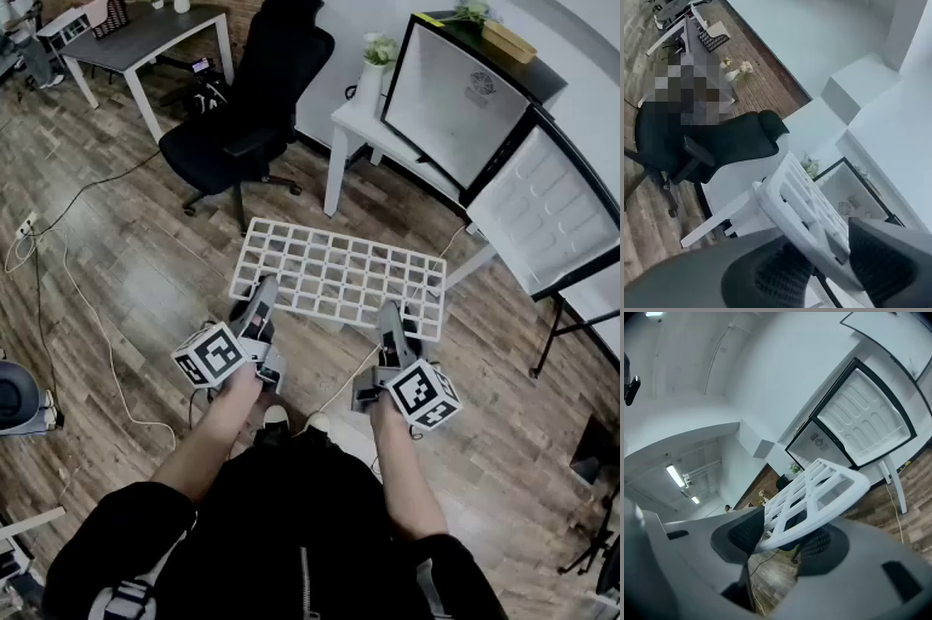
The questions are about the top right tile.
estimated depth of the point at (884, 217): 63.6 centimeters
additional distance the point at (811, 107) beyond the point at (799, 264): 122.8 centimeters
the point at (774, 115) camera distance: 131.3 centimeters
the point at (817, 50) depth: 154.9 centimeters
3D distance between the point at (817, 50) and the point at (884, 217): 173.3 centimeters
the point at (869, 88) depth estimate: 102.9 centimeters
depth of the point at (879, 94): 99.2 centimeters
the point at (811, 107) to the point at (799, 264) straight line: 134.2 centimeters
